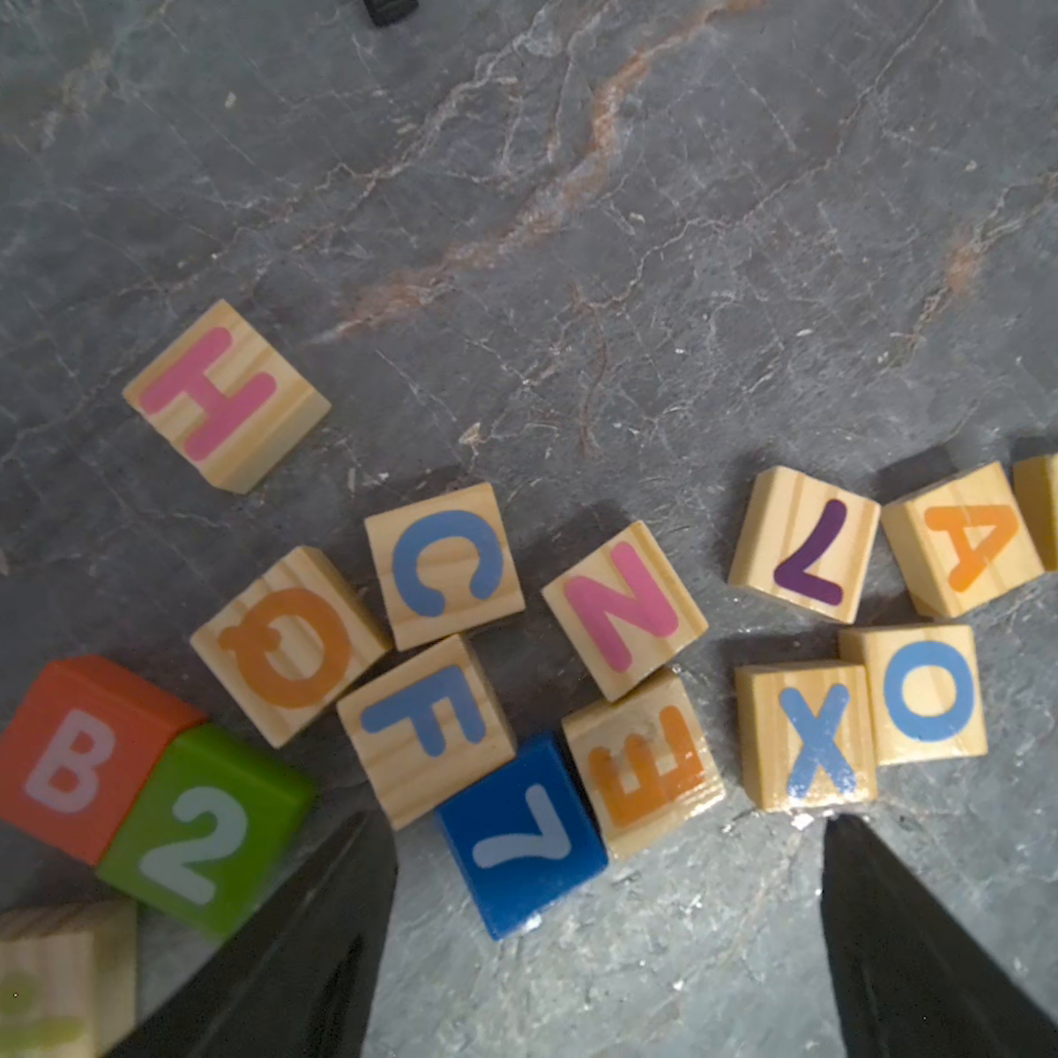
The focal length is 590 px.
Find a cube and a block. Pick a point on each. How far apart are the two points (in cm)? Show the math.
Cube: pixel (297, 637), depth: about 12.9 cm
Block: pixel (220, 394), depth: about 13.4 cm
Offset across the image: about 5.4 cm
Depth offset = 13.4 - 12.9 = 0.5 cm
Distance = sqrt(offset across the image^2 + depth offset^2) = sqrt(5.4^2 + 0.5^2) = 5.4 cm
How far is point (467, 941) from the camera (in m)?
0.141
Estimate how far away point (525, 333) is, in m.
0.159
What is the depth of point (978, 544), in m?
0.153
